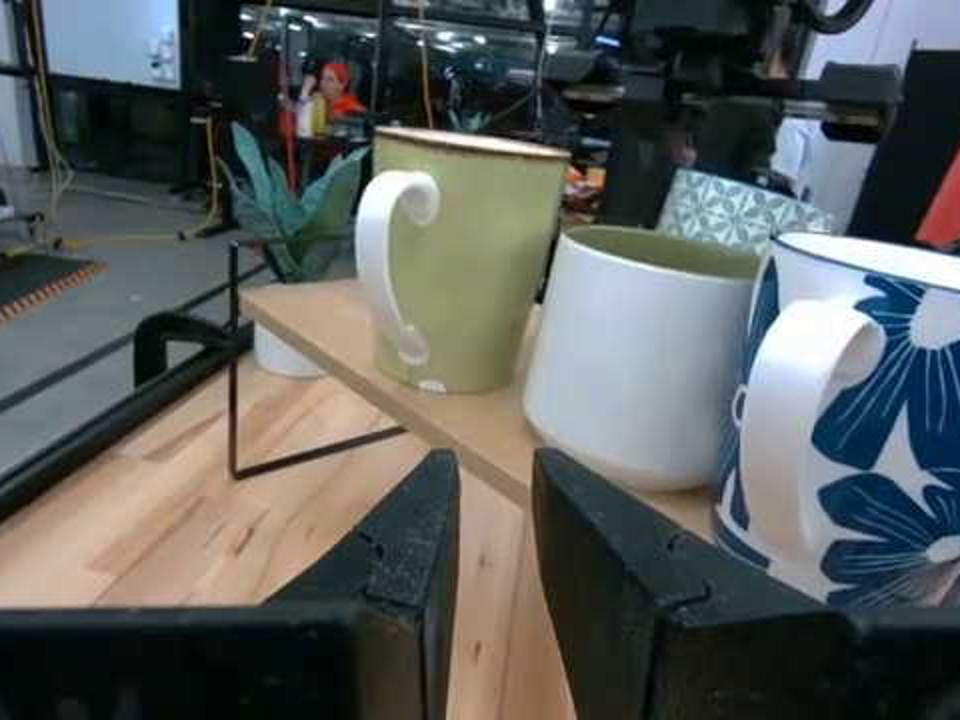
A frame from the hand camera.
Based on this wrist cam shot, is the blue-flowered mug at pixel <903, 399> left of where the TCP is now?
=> No.
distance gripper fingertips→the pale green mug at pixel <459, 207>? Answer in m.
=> I estimate 0.197 metres.
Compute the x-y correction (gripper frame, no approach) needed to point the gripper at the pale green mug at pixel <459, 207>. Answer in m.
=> It's 0.001 metres left and 0.023 metres up.
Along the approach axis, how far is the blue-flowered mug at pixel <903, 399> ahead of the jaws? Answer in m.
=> Around 0.054 metres forward.
